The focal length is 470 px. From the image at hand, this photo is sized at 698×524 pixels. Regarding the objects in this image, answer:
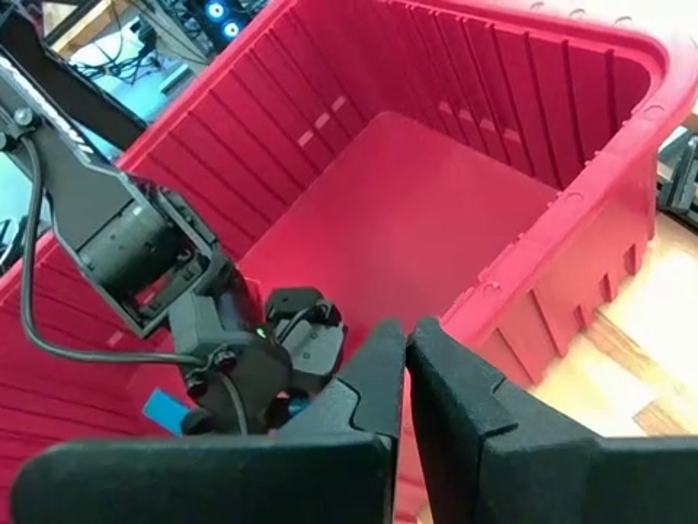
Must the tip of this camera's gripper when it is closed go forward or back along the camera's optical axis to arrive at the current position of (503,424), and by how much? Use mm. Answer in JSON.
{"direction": "back", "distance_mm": 48}

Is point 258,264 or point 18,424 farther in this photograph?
point 258,264

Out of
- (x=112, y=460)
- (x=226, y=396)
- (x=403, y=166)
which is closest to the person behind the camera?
(x=112, y=460)

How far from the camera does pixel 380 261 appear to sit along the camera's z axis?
469 millimetres

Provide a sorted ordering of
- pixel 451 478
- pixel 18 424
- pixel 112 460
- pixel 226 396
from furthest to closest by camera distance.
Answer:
pixel 18 424 > pixel 226 396 > pixel 451 478 > pixel 112 460

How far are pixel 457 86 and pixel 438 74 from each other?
0.080 ft

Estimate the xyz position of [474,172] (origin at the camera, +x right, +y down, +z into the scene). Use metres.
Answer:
(0.123, -0.087, 0.457)

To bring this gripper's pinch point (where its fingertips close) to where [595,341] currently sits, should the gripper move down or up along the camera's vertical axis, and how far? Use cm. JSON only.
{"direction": "down", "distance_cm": 5.0}

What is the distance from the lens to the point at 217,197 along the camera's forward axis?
0.503m

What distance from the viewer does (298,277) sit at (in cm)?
51.1

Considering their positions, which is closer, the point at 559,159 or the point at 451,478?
the point at 451,478

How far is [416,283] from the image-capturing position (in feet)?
1.435

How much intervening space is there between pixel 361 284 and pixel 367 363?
387mm

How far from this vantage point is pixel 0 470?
35.3 cm

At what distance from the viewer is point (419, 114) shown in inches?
19.96

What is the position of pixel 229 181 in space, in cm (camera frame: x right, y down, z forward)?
(-12.5, -8.5, 50.2)

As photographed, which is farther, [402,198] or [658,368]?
[402,198]

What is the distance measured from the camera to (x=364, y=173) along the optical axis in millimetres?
533

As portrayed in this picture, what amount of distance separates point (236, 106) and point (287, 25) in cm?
9.2

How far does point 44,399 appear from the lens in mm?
427

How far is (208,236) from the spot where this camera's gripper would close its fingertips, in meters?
0.248

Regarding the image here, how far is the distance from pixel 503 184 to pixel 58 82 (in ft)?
1.404

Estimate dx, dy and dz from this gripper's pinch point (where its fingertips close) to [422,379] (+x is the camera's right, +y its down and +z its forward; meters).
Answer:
(-0.002, 0.003, -0.024)

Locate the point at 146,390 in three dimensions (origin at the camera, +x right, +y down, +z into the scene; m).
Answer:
(-0.220, 0.140, 0.524)

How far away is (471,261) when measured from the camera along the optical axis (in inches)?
16.44

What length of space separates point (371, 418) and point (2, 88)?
0.370 m

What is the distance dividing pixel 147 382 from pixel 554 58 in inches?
19.56
